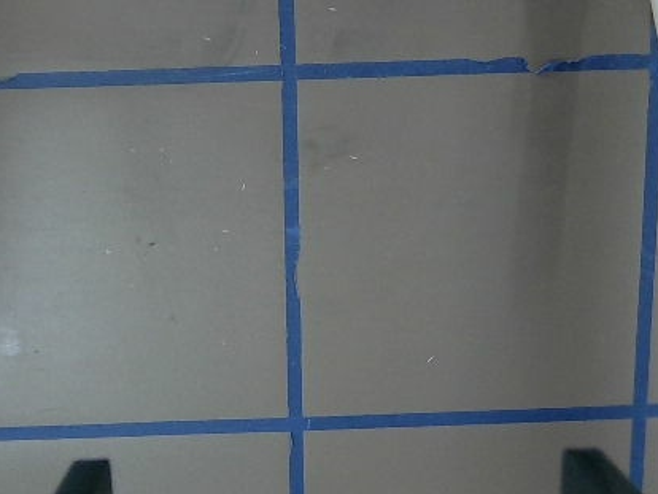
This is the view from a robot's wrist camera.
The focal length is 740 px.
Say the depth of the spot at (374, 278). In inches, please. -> Approx. 19.6 in.
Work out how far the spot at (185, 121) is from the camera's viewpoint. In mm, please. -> Approx. 466 mm.
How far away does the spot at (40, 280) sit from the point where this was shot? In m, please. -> Approx. 0.480 m.
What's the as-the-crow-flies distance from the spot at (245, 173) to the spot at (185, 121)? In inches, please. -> Approx. 2.0 in.
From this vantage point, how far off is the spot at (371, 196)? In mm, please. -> Approx. 487 mm.
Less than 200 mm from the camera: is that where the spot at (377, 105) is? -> No.
